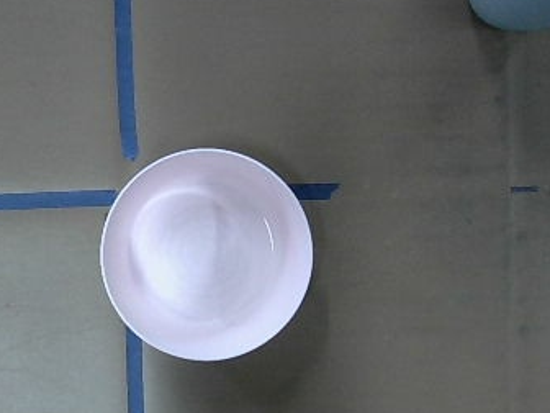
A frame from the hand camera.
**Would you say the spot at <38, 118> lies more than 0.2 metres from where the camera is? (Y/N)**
Y

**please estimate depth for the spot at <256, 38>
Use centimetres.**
about 46.9 centimetres

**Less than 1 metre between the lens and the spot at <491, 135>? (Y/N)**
Y

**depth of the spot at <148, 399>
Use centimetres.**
about 46.3 centimetres

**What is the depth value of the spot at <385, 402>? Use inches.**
about 18.8 inches

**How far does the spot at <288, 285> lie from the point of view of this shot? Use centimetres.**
about 43.9 centimetres

